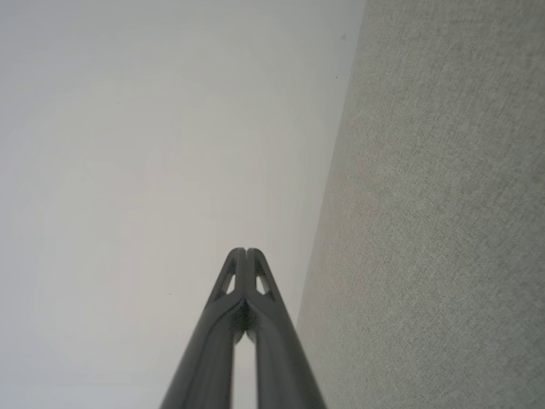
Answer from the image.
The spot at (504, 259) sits fifteen centimetres from the camera.
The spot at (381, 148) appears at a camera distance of twenty-seven centimetres.
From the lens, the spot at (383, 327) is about twenty-six centimetres away.
